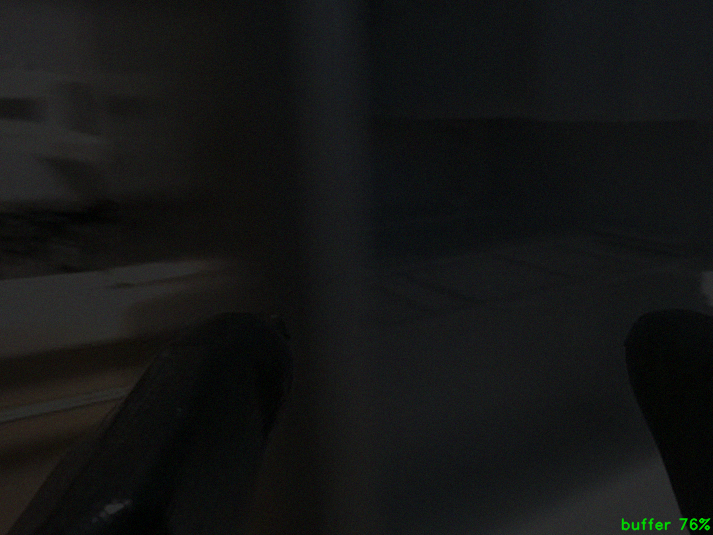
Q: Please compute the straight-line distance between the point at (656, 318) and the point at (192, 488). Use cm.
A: Close to 7.3 centimeters.
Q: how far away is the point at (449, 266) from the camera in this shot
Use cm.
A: The point at (449, 266) sits about 43.7 centimeters away.
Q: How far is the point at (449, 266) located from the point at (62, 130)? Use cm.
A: I'd say 64.2 centimeters.
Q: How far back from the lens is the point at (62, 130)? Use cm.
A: Roughly 85.3 centimeters from the viewpoint.
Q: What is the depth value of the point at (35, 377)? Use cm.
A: Somewhere near 56.7 centimeters.
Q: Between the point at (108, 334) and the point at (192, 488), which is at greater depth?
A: The farther one is the point at (108, 334).
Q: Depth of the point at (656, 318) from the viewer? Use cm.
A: Roughly 9.5 centimeters from the viewpoint.
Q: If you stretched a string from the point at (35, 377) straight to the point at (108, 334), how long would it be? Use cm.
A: Around 7.0 centimeters, point to point.
